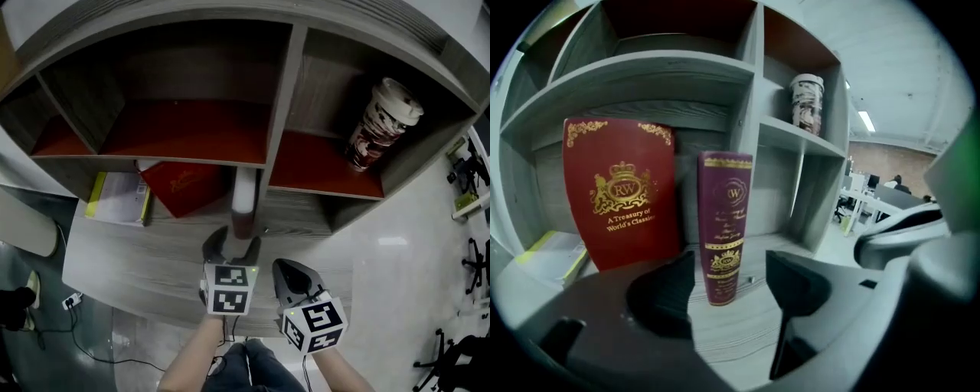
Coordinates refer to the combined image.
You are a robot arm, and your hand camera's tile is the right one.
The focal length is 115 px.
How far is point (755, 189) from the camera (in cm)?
30.3
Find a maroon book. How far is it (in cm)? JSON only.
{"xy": [723, 218], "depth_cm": 9.9}
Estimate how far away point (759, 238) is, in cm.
33.4
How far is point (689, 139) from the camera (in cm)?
21.2
